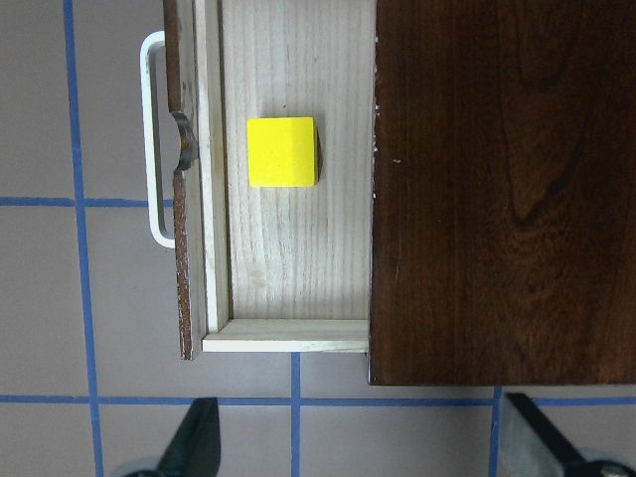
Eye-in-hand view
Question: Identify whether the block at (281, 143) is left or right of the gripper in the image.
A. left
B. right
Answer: A.

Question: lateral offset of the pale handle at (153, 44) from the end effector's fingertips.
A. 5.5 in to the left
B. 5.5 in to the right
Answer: A.

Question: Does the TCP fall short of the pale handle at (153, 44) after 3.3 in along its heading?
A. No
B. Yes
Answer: B.

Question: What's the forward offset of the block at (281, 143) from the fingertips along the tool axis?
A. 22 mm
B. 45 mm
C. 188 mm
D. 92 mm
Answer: C.

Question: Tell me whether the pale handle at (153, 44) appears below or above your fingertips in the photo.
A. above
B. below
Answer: A.

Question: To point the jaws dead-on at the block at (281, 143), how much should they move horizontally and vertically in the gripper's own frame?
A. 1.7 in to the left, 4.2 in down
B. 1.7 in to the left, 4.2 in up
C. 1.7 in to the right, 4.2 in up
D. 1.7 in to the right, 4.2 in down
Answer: B.

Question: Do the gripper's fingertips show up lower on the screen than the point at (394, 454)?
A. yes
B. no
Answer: B.

